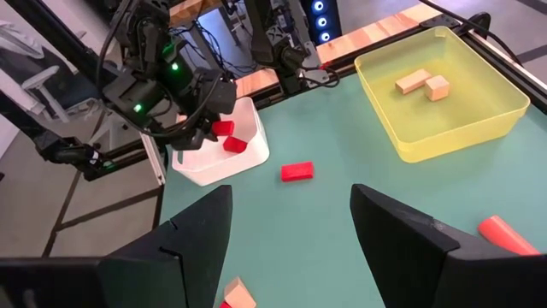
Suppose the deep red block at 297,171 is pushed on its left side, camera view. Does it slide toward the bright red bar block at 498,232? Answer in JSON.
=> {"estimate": "yes"}
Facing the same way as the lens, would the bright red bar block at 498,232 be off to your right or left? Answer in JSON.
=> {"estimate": "right"}
